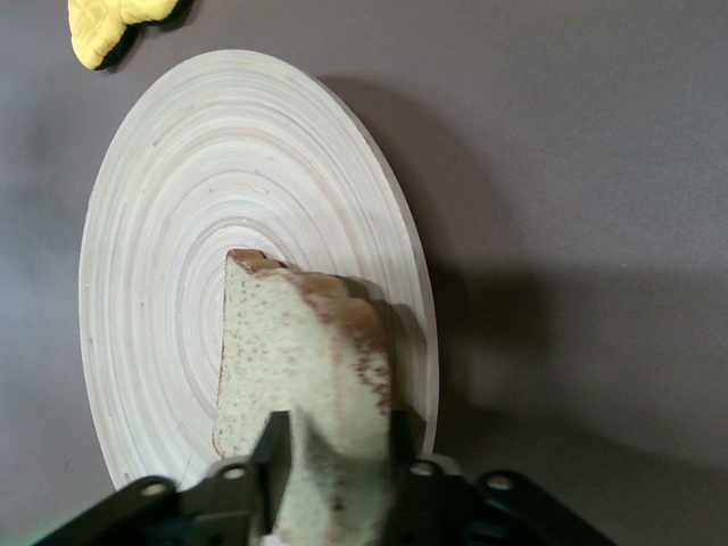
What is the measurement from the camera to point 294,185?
0.22 m

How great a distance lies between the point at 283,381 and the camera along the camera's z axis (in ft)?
0.56

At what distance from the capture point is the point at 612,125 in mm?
157

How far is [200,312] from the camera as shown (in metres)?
0.29

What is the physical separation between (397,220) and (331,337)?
5.2 centimetres

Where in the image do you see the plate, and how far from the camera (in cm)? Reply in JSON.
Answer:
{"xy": [205, 204], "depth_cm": 27.1}

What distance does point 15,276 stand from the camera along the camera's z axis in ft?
1.80

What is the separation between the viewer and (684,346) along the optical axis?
0.484 ft

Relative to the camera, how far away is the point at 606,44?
0.16 m

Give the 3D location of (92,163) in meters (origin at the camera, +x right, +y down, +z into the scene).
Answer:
(-0.256, -0.104, 0.408)

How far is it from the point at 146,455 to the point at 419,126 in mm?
283

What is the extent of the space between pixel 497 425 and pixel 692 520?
0.227 feet

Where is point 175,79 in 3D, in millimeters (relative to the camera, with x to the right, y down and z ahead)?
(-108, -110, 246)

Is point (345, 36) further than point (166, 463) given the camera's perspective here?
No

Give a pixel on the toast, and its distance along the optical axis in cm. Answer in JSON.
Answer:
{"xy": [302, 354], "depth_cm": 16.0}

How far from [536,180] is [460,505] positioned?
12.3cm

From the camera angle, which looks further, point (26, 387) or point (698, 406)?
point (26, 387)

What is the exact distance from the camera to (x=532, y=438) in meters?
0.18

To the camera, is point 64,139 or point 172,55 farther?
point 64,139
